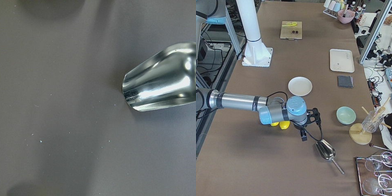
Can you tell how far the metal scoop at pixel (170, 77) is from the camera (centimetres)? Answer in JSON.
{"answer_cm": 30.3}
Calculate the distance from the metal scoop at pixel (170, 77) to the point at (195, 117). Answer in centimetres. Answer in JSON.
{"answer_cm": 8.2}
Please tell me the depth of the point at (195, 117) as seen from the camera. Answer in centimetres. Answer in JSON.
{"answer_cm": 31.9}
Tell me the distance from the camera to the point at (105, 154). Answer in centimetres. Answer in JSON.
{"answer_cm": 31.9}
camera to the point at (64, 38) distance pls
Answer in centimetres. Answer in JSON.
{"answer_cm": 34.7}
Checking: how far is the point at (117, 25) from my camera right now (centimetres)? Answer in JSON.
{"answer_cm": 34.6}
How far is the point at (117, 25) away from the point at (63, 19) (centimetres)? Answer in JSON.
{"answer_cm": 10.1}
Depth estimate for the point at (63, 19), please. Answer in centimetres. Answer in JSON.
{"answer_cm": 35.2}
